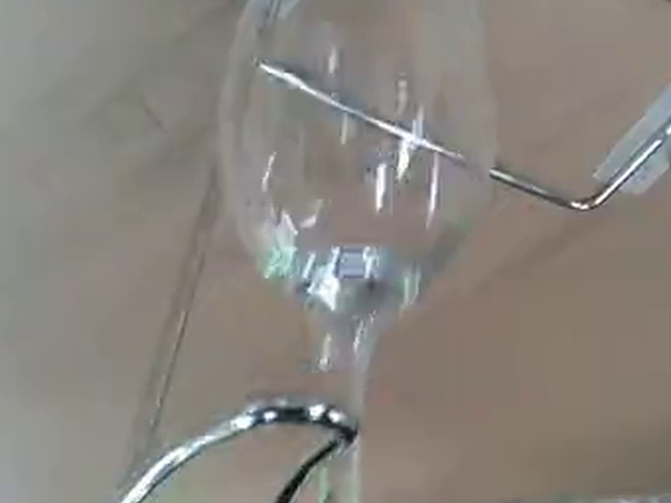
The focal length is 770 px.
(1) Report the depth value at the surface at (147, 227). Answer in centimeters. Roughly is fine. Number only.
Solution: 44
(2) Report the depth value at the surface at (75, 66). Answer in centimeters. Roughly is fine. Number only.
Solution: 36
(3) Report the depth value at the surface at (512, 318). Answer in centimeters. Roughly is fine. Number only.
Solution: 47
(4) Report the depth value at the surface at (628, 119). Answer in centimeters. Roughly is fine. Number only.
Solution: 36
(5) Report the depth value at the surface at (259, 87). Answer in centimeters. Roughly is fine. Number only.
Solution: 36
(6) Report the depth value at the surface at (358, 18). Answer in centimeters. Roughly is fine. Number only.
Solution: 34
